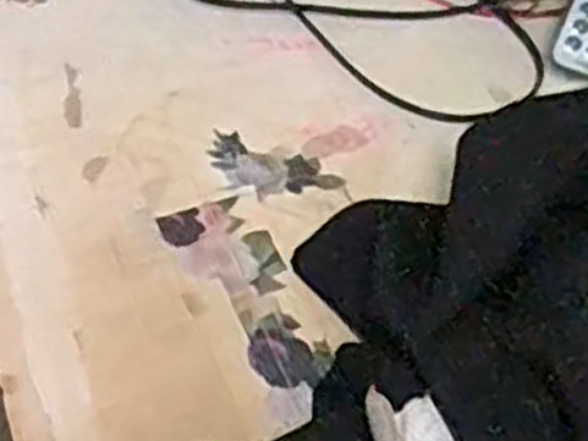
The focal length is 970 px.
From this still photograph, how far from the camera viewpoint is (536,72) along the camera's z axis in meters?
0.510

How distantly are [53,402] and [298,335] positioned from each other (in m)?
0.103

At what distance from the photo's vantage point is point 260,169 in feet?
1.489

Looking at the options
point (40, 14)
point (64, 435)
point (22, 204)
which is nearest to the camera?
point (64, 435)

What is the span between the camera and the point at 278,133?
1.529ft

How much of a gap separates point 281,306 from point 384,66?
15.6 centimetres

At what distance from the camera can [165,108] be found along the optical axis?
469 mm

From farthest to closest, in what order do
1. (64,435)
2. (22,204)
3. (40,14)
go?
1. (40,14)
2. (22,204)
3. (64,435)

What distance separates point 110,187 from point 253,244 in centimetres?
7.0

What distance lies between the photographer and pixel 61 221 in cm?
42.5

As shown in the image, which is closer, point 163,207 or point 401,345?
point 401,345

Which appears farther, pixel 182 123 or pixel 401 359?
pixel 182 123

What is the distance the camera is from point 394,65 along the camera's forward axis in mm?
505

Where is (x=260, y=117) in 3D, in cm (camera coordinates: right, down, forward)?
(-1.6, -5.0, 47.1)

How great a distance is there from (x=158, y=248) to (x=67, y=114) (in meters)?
0.086

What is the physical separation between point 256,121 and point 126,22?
0.092 meters

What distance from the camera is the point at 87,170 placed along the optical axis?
1.446 feet

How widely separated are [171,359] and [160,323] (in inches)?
0.65

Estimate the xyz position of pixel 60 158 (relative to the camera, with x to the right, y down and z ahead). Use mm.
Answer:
(-108, -28, 442)

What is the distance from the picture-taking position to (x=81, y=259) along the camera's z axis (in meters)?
0.414

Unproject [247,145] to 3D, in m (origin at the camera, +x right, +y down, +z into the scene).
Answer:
(-0.022, -0.035, 0.460)

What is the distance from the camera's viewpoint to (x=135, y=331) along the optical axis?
39.7 cm

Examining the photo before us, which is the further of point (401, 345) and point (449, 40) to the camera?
point (449, 40)
